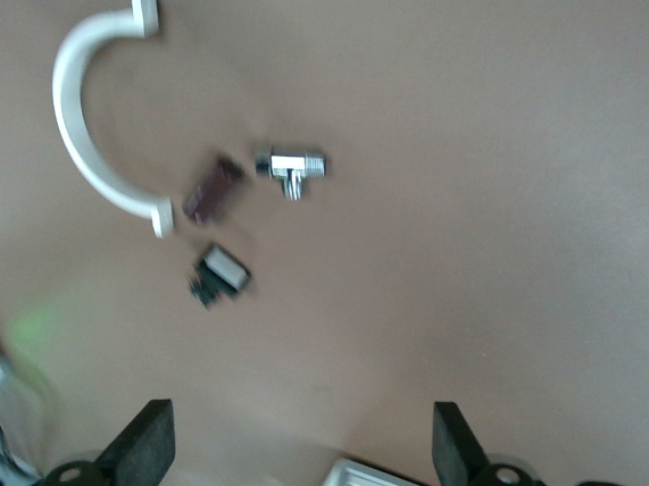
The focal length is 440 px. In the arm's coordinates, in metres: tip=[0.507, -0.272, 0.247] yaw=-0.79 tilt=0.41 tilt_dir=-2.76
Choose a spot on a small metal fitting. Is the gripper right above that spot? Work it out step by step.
Small metal fitting: pixel (285, 166)
Where the gripper would land: (365, 201)
Offset right in the image ≈ -0.063 m
Offset up in the image ≈ 0.036 m
Image right, in the arm's axes = (cos(yaw), sin(yaw)) = (cos(-0.79), sin(-0.79)) = (0.704, -0.710)
Image up, in the arm's axes = (-sin(yaw), cos(yaw)) = (0.710, 0.704)
Move = offset right × image right + offset up × image up = -0.063 × (0.704, -0.710) + 0.036 × (0.710, 0.704) = (-0.019, 0.070) m
New position = tip + move = (0.507, -0.272) + (-0.019, 0.070) = (0.488, -0.202) m
Distance to move = √((-0.019)² + 0.070²) = 0.073 m
Lined up (within 0.02 m)? 0.073 ≥ 0.02, so no
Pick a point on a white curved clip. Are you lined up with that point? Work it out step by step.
White curved clip: pixel (93, 32)
Where the gripper would land: (365, 201)
Offset right in the image ≈ -0.212 m
Offset up in the image ≈ 0.138 m
Image right, in the arm's axes = (cos(yaw), sin(yaw)) = (cos(-0.79), sin(-0.79)) = (0.704, -0.710)
Image up, in the arm's axes = (-sin(yaw), cos(yaw)) = (0.710, 0.704)
Move = offset right × image right + offset up × image up = -0.212 × (0.704, -0.710) + 0.138 × (0.710, 0.704) = (-0.051, 0.248) m
New position = tip + move = (0.507, -0.272) + (-0.051, 0.248) = (0.456, -0.024) m
Distance to move = √((-0.051)² + 0.248²) = 0.253 m
Lined up (within 0.02 m)? 0.253 ≥ 0.02, so no
